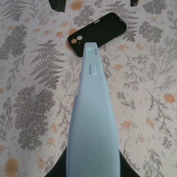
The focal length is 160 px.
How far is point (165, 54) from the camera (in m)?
0.38
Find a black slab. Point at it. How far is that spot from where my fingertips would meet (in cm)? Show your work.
Where the fingertips would meet: pixel (91, 145), depth ≈ 9.5 cm
Black slab: pixel (97, 33), depth ≈ 42.9 cm
Ahead = object depth − fingertip depth = 42.9 − 9.5 = 33.4 cm
Right of the fingertips ≈ 2.3 cm
Down from the fingertips ≈ -18.3 cm
Straight-line distance = √(ahead² + right² + down²) = √(33.4² + 2.3² + (-18.3)²) = 38.2 cm
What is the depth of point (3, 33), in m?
0.50
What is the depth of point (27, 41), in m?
0.47
